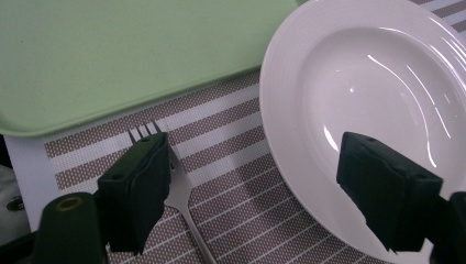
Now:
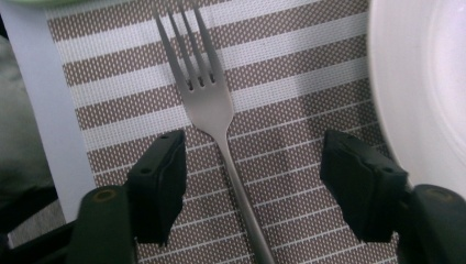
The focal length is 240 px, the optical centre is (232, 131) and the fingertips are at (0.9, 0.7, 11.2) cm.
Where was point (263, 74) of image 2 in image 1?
[207, 157]
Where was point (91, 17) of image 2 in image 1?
[79, 136]
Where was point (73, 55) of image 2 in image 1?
[64, 166]
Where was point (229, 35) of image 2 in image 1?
[180, 135]
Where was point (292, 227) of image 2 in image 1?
out of view
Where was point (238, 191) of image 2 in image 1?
[202, 247]
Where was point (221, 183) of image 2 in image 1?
[188, 245]
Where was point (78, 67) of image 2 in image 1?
[68, 174]
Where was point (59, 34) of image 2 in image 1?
[54, 152]
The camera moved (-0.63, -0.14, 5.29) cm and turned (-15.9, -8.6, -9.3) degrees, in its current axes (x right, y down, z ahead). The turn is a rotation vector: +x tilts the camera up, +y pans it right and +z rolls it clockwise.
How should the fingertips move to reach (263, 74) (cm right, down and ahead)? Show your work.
In image 1: (207, 157)
Lens distortion: small
Without the rotation = (207, 157) rotated by (15.9, 8.6, 9.3) degrees = (245, 89)
Shift in x = 245 − 263 = -18 px
Pixels from centre = 245 − 232 = 13 px
Depth = (focal length × move right − pixels from centre × move ahead) / shift = (240 × (-0.63) − 13 × 5.29) / (-18) = (-151.2 − 68.77) / (-18) = -219.97 / (-18) = 12.2 cm
Right of the camera = (x − centre x) × depth / focal length = (263 − 232) × 12.2 / 240 = 1.6 cm
Down from the camera = (y − centre y) × depth / focal length = (74 − 131) × 12.2 / 240 = -2.9 cm
Offset = (right, down, depth) − fingertips = (1.6, -2.9, 12.2) − (0.9, 0.7, 11.2) = (0.7, -3.6, 1.0) cm
Would closing now pinch that exact spot? no
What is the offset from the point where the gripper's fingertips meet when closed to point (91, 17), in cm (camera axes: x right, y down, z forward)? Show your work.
In image 1: (79, 136)
Lens distortion: small
Without the rotation = (79, 136) rotated by (15.9, 8.6, 9.3) degrees = (126, 49)
Shift in x = 126 − 91 = 35 px
Pixels from centre = 126 − 232 = -106 px
Depth = (focal length × move right − pixels from centre × move ahead) / shift = (240 × (-0.63) − (-106) × 5.29) / 35 = (-151.2 − (-560.74)) / 35 = 409.54 / 35 = 11.7 cm
Right of the camera ≈ -7.0 cm
Down from the camera ≈ -5.7 cm
Offset = (right, down, depth) − fingertips = (-7.0, -5.7, 11.7) − (0.9, 0.7, 11.2) = (-7.9, -6.4, 0.5) cm
Would closing now pinch that exact spot? no
